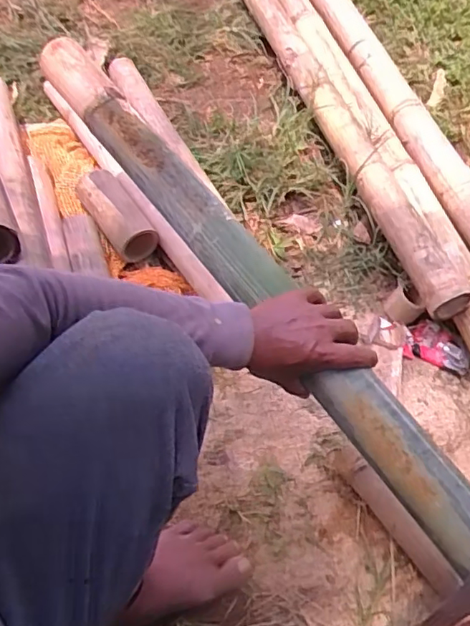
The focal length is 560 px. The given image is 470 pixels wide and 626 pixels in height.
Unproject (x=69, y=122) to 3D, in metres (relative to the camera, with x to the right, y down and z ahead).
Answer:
(-0.338, -0.389, 1.148)

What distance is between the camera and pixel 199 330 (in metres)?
0.53

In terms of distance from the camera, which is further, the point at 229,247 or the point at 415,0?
the point at 415,0

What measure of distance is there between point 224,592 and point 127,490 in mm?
366

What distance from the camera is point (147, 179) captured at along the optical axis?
2.317ft

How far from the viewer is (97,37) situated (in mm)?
1340

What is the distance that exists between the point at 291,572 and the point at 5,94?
101.2 cm

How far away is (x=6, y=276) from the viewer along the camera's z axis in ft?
1.43

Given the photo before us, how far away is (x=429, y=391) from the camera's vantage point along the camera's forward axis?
2.909 feet

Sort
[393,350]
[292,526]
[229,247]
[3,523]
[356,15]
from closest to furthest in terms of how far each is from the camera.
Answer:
[3,523]
[229,247]
[292,526]
[393,350]
[356,15]

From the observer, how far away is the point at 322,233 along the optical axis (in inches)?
41.01

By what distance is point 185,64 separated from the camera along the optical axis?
129.8 centimetres

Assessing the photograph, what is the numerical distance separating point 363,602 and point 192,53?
117.2 centimetres

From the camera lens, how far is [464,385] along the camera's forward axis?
0.92 m

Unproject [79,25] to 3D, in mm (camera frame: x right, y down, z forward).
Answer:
(-377, -701, 1370)

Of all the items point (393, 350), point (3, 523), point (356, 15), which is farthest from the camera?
point (356, 15)

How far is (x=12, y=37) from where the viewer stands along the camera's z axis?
132.3cm

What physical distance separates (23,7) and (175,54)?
0.45 meters

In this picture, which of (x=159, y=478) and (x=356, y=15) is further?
(x=356, y=15)

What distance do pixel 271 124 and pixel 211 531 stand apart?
0.82 meters

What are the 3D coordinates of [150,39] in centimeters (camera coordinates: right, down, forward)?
(-19.9, -64.1, 131.5)

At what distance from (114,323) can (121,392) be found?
5.4cm

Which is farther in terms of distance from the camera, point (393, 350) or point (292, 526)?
point (393, 350)
